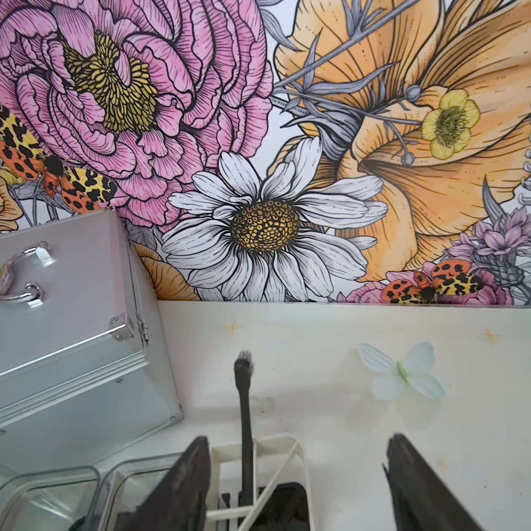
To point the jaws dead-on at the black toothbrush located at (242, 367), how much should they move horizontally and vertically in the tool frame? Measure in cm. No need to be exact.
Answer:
left: 4, then down: 4
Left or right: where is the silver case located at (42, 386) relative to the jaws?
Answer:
left
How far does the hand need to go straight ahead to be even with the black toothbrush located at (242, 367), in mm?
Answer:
82
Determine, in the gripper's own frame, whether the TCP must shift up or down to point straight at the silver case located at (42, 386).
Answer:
down
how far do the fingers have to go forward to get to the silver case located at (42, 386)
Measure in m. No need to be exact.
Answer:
0.12
